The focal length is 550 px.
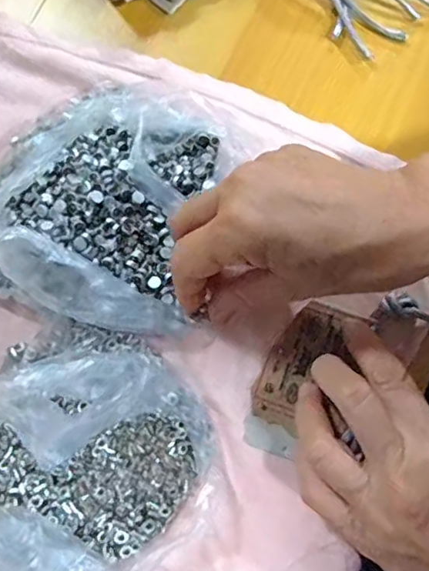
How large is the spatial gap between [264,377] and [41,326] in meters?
0.124

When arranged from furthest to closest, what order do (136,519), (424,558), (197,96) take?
1. (197,96)
2. (136,519)
3. (424,558)

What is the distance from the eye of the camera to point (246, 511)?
11.13 inches

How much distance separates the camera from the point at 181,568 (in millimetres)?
277

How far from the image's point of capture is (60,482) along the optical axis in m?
0.289

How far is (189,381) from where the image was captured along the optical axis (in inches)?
11.60

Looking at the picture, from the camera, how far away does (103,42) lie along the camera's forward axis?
338 mm

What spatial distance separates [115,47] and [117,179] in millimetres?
95

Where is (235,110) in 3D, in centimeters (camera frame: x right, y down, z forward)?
(1.3, -10.3, 32.2)

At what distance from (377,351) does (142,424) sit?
12.9 cm

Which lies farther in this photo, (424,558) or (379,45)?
(379,45)

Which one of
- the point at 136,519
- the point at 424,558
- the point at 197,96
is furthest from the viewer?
the point at 197,96

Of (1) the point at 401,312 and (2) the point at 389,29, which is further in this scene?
(2) the point at 389,29

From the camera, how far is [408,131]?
1.036 feet

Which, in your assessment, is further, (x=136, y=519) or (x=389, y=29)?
(x=389, y=29)

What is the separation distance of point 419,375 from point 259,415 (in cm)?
9.0

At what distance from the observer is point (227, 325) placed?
299mm

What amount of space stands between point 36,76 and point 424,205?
0.782 feet

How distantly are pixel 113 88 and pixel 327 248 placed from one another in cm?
17.2

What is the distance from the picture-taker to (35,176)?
298 millimetres

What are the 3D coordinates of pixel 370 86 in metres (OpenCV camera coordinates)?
(0.094, -0.120, 0.322)

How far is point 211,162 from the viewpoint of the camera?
311mm

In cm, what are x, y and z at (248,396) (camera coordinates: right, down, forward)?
(1.9, 6.0, 29.5)
